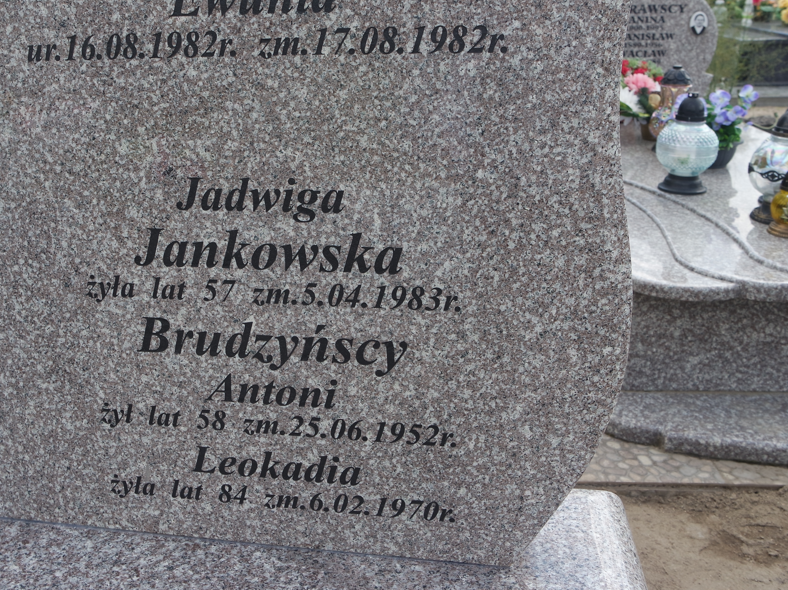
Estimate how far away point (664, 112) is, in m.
2.71
